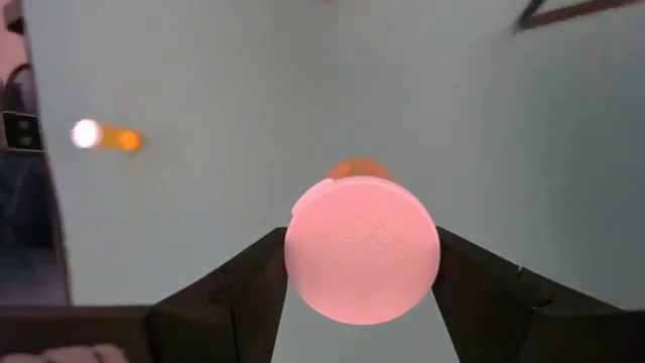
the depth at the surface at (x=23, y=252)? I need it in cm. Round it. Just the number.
39
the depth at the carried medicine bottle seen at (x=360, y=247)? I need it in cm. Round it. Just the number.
9
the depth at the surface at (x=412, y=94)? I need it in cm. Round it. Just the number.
31
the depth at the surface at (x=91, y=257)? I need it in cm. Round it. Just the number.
37
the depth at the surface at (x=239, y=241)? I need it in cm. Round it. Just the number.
34
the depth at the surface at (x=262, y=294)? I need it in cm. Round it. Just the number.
8
